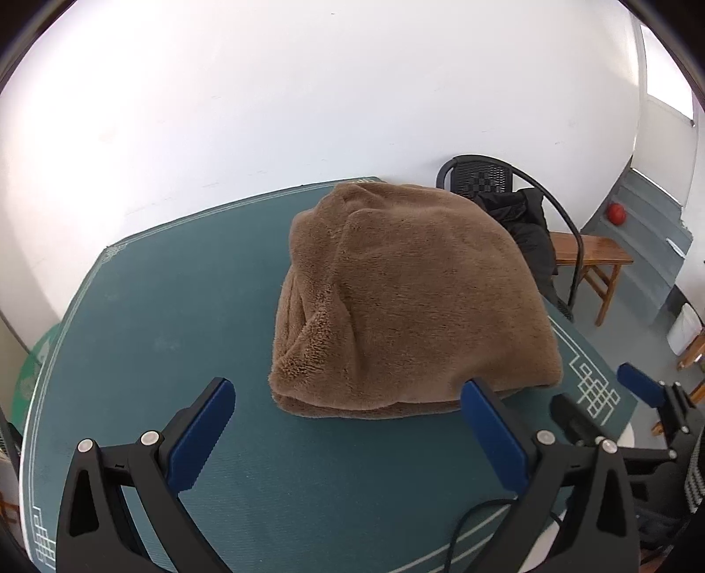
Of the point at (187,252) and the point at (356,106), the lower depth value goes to the point at (187,252).
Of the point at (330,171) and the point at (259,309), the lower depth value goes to the point at (259,309).
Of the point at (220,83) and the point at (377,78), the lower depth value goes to the point at (220,83).
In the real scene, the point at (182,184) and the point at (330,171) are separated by 37.7 cm, point to point.
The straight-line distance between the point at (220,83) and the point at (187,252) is 39.9 cm.
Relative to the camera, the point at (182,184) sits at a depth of 53.8 cm.
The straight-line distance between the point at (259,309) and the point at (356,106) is 53.6 cm.
